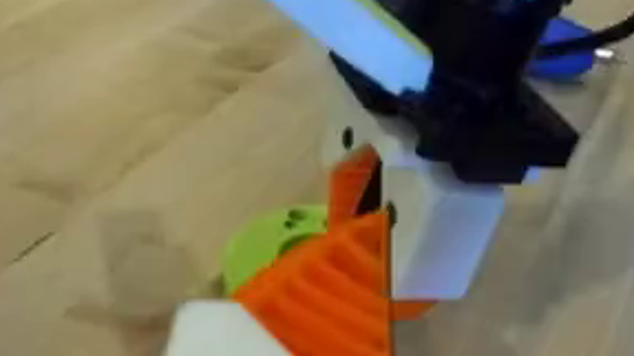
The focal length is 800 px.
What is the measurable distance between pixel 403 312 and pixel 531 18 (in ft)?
0.416

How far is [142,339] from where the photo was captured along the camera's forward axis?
374 mm

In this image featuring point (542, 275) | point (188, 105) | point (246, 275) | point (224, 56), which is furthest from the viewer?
point (224, 56)

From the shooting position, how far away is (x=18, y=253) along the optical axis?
418 millimetres

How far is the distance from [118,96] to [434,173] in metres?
0.319

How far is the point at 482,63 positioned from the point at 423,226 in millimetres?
62

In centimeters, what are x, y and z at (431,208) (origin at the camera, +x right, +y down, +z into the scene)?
(4.1, 1.1, 28.5)

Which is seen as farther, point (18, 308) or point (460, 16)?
point (18, 308)

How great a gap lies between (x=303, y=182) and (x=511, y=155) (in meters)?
0.223

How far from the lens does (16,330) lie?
0.376 metres

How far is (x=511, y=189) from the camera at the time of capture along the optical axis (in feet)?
1.595

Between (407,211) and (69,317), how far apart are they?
0.181 meters

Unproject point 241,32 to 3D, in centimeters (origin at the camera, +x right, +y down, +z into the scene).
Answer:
(-5.6, -11.2, 63.4)

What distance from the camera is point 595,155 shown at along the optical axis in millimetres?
522

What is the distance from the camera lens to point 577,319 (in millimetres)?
398

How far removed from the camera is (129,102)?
0.540m

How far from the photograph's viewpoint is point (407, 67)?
0.262 metres

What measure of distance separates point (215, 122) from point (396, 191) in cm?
25.2

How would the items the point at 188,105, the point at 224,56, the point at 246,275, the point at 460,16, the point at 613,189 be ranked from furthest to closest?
the point at 224,56
the point at 188,105
the point at 613,189
the point at 246,275
the point at 460,16

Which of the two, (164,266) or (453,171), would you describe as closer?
(453,171)

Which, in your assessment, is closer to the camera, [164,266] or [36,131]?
[164,266]

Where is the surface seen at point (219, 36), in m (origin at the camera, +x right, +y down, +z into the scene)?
(-0.072, -0.107, 0.624)

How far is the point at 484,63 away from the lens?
0.891 ft
